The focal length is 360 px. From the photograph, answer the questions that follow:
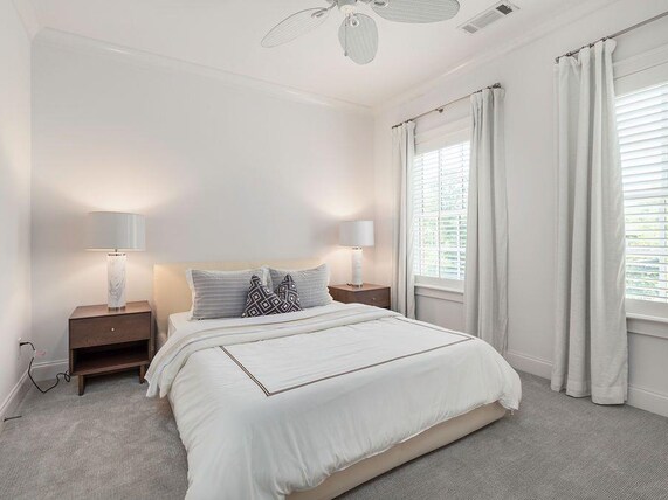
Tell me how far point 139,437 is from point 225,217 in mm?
2241

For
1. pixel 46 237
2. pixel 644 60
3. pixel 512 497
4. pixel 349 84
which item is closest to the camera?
pixel 512 497

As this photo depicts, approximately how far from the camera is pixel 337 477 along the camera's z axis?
1.63 meters

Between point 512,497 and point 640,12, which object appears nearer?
point 512,497

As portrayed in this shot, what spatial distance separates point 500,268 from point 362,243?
156cm

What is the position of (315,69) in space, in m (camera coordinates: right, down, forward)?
(-0.19, -1.85, 3.72)

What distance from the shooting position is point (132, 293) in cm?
345

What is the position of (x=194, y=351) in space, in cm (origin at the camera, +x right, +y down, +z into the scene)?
(-82, 59, 215)

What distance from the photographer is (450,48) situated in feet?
11.0

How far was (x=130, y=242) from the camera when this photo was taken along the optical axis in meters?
2.96

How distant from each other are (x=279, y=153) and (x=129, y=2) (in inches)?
73.9

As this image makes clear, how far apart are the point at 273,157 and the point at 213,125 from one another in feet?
2.32

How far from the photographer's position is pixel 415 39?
3.18 metres

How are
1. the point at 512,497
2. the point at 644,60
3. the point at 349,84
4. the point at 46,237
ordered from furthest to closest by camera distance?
the point at 349,84 > the point at 46,237 > the point at 644,60 > the point at 512,497

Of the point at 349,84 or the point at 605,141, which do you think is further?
the point at 349,84

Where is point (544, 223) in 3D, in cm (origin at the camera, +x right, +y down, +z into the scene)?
(176, -22, 304)

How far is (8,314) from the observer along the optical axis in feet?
8.21

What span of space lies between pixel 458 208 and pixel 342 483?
2880mm

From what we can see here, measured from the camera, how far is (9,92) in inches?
98.9

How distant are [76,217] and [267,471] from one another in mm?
2919

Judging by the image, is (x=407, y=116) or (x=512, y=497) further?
(x=407, y=116)

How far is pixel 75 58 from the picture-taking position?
10.5 feet

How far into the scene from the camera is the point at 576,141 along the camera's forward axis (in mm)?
2787
